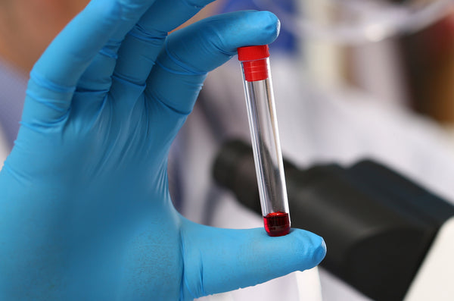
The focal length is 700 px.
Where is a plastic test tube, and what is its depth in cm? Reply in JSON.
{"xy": [265, 139], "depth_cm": 29.2}
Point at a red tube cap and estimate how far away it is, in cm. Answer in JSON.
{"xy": [254, 62], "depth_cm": 28.0}
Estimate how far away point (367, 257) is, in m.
0.36
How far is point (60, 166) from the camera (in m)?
0.27
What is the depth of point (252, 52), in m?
0.28
